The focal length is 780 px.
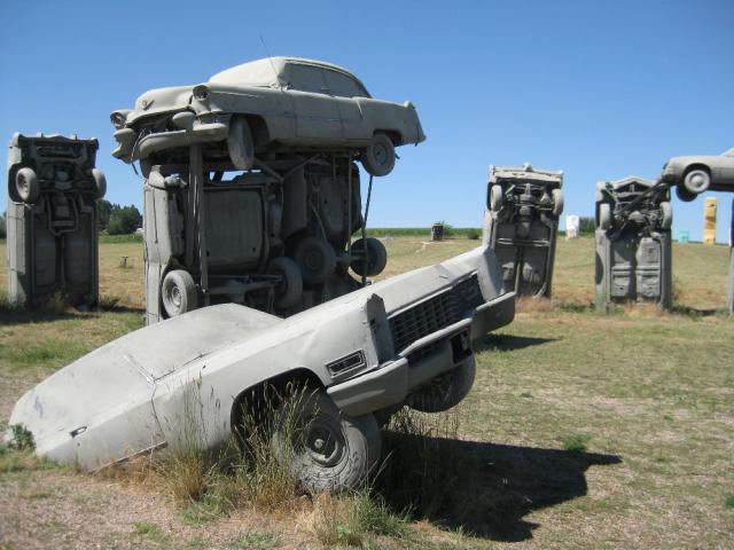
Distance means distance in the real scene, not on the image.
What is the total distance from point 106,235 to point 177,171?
46.7m

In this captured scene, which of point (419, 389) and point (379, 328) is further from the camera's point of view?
point (419, 389)

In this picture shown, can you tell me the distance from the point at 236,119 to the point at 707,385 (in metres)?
6.55

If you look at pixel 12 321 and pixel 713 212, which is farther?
pixel 713 212

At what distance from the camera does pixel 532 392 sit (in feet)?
28.9

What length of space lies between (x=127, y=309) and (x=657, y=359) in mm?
10592

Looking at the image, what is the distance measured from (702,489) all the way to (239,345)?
3.44 m

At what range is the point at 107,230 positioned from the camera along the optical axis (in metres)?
58.1

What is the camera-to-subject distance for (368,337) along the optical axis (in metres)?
4.34

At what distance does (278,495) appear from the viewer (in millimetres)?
4551

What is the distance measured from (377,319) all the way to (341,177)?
8090 mm

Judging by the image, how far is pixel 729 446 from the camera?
6.70m

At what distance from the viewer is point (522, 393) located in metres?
8.69

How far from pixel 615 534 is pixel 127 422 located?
310 cm

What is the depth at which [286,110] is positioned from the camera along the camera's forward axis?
10281 millimetres

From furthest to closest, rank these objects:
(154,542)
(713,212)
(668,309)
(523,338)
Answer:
1. (713,212)
2. (668,309)
3. (523,338)
4. (154,542)

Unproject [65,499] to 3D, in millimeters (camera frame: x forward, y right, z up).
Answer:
(4582, -1763, -1313)

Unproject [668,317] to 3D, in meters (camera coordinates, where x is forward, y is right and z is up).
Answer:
(16.09, 6.19, -0.88)

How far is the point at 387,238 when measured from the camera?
45344 millimetres

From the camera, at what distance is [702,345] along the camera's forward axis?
12398 millimetres

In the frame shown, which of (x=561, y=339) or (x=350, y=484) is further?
(x=561, y=339)

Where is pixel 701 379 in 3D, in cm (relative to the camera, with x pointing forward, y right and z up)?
(959, 410, -129)

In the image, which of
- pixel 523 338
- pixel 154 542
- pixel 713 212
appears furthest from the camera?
pixel 713 212
